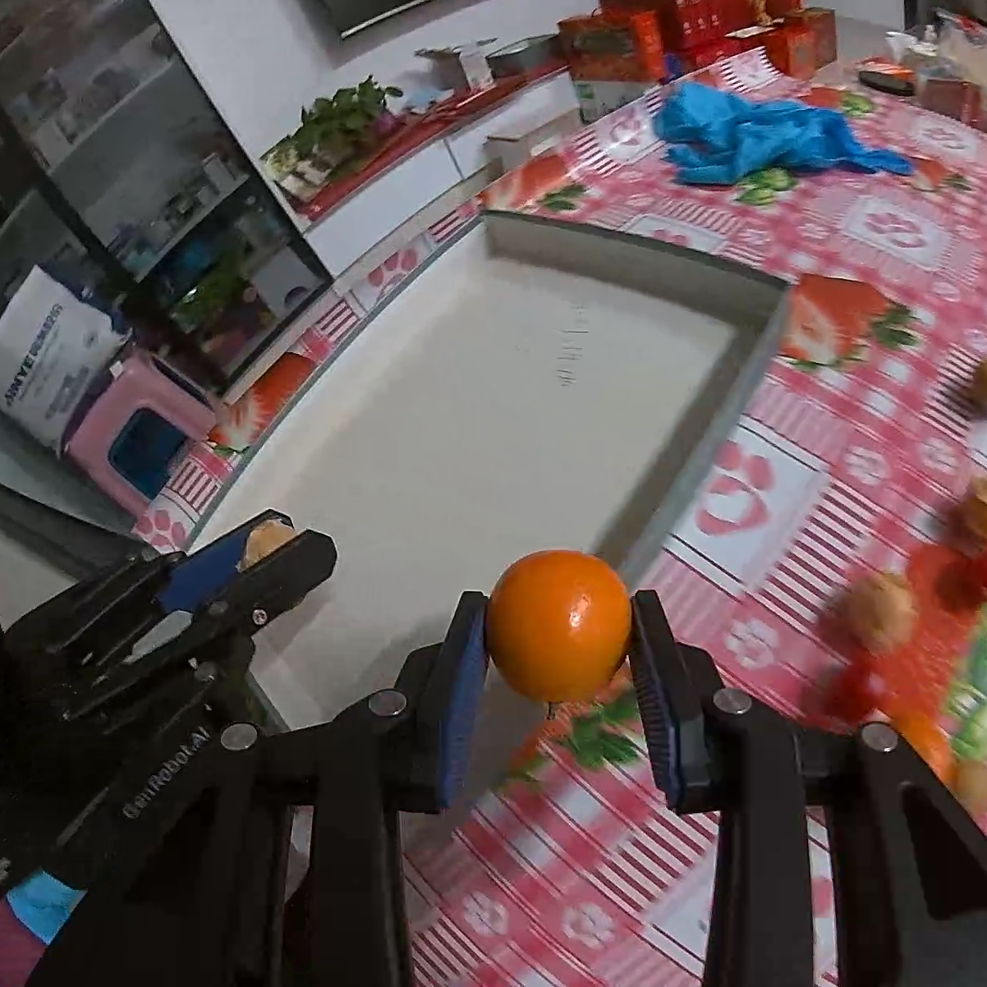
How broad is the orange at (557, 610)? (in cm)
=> about 3.2 cm
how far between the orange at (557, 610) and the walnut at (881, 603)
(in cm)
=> about 12.2 cm
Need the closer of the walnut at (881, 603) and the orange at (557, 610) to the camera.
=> the orange
